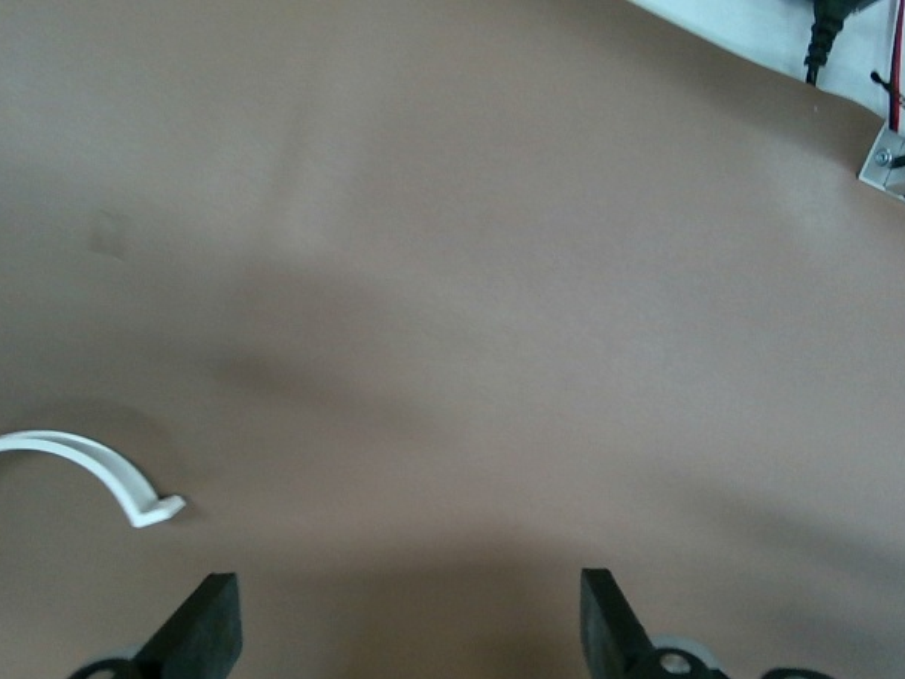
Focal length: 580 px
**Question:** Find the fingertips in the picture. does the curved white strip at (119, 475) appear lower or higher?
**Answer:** higher

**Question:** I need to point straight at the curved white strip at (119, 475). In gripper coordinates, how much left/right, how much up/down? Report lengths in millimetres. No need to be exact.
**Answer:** left by 222 mm, then down by 37 mm

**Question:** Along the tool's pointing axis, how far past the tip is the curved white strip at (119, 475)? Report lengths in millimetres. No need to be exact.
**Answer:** 235 mm

